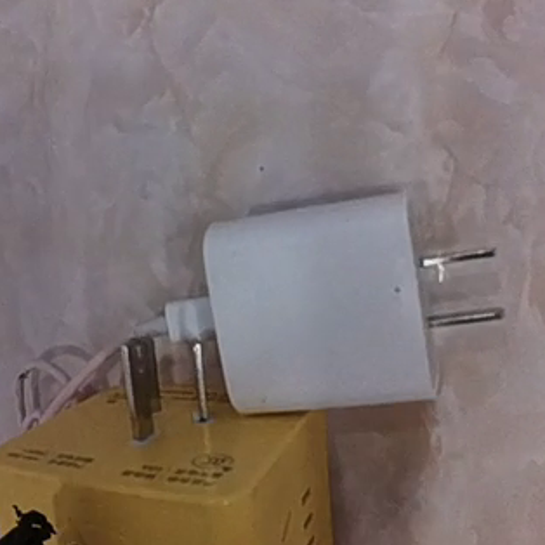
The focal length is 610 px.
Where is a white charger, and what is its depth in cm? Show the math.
Position in the image: (318, 299)
Endpoints: (318, 205), (347, 405)
Apparent size = √((347 − 318)² + (405 − 205)²) = 202 px
True size ≈ 4.0 cm
Depth = focal length × true size ÷ apparent size = 610 × 4.0 ÷ 202 = 12.1 cm
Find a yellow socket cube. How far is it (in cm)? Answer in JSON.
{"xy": [181, 537], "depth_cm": 9.5}
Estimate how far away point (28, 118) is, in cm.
16.4
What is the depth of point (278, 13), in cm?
14.1
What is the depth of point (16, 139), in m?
0.166
